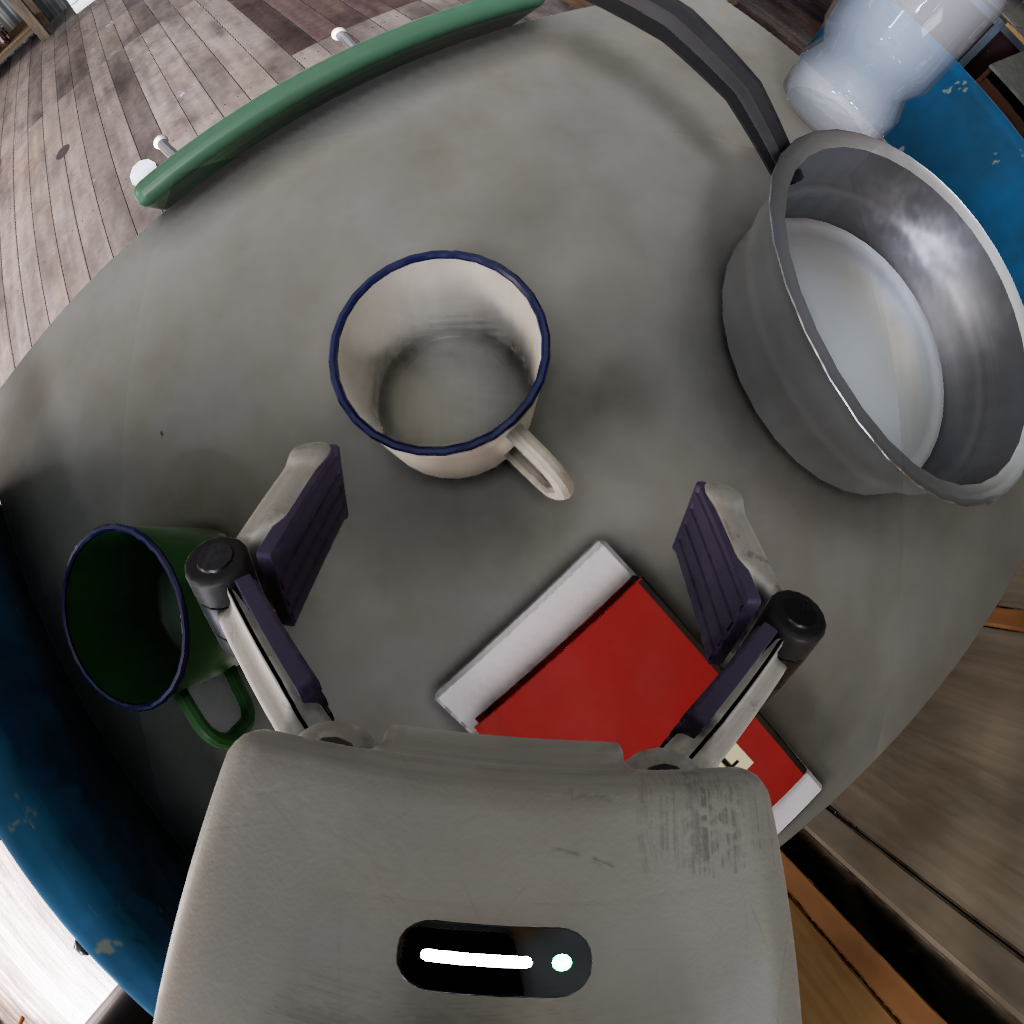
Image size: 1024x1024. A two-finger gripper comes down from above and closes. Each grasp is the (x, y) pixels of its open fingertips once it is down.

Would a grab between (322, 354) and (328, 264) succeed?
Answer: No

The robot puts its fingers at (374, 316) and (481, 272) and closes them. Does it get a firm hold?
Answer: No

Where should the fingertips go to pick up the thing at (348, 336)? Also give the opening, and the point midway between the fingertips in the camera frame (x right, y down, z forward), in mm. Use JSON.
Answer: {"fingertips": [[465, 410], [476, 502]], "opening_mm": 39, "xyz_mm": [-17, -23, 205]}

